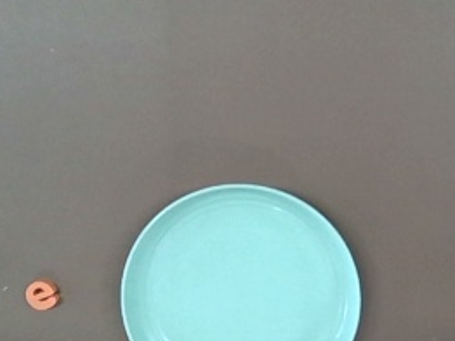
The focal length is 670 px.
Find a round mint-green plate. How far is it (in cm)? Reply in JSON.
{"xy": [240, 300], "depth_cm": 57.7}
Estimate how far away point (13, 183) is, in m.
0.56
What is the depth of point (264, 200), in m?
0.55
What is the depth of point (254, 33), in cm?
53.5
